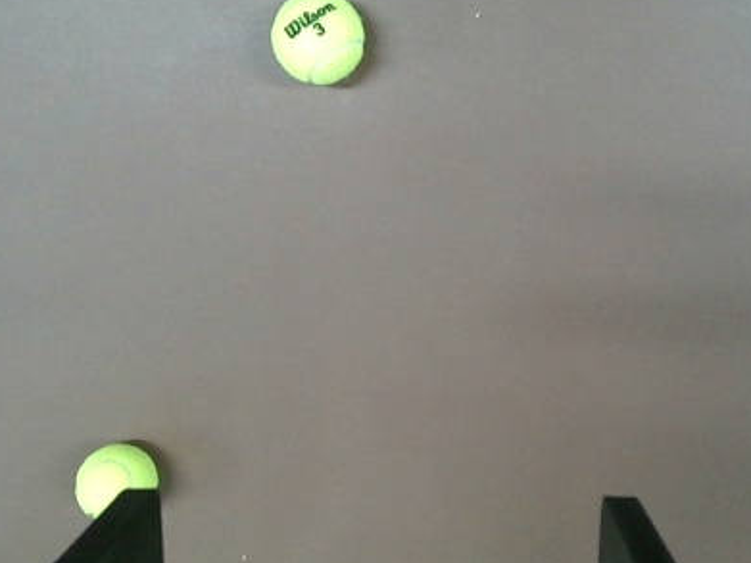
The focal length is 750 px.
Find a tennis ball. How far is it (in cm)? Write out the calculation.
Position in the image: (317, 35)
Edges: (271, 37), (363, 37)
Span in the image = 363 − 271 = 92 px
Actual span ≈ 6.7 cm
Distance from the camera = focal length × actual span ÷ span in the image = 750 × 6.7 ÷ 92 = 54.6 cm
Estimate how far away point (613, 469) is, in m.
0.66
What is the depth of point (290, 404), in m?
0.66
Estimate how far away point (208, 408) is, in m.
0.66
